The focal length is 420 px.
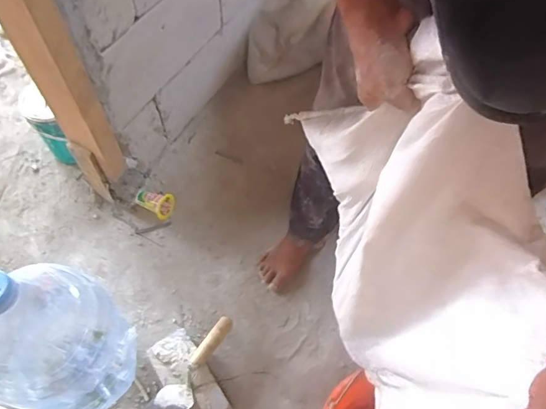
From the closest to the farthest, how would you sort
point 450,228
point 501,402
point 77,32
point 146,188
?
point 501,402, point 450,228, point 77,32, point 146,188

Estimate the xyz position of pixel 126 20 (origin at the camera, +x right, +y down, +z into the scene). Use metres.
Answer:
(-0.303, -0.380, 0.845)

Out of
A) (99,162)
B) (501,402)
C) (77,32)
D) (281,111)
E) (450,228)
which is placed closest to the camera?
(501,402)

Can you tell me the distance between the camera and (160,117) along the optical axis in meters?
1.095

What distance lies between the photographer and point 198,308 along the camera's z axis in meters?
0.959

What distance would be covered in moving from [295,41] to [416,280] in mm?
925

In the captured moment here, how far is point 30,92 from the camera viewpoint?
3.452 ft

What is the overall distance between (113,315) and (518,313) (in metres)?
0.591

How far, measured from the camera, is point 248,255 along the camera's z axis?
1.070m

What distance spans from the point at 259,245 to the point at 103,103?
0.508 m

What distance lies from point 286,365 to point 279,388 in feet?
0.163

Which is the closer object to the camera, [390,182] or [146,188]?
[390,182]

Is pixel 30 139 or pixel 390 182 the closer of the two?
pixel 390 182

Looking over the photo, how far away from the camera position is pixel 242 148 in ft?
4.147

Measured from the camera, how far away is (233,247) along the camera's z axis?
108.5 centimetres

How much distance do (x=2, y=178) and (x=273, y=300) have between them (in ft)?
2.762

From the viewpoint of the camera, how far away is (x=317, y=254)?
1.024m

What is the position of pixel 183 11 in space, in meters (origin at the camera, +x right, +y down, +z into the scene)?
(-0.214, -0.458, 0.990)

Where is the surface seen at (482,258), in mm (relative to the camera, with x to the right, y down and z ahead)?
(221, 58, 476)

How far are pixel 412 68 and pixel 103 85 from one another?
660mm

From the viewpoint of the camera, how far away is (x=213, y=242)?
1092mm

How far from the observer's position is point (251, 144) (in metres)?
1.268
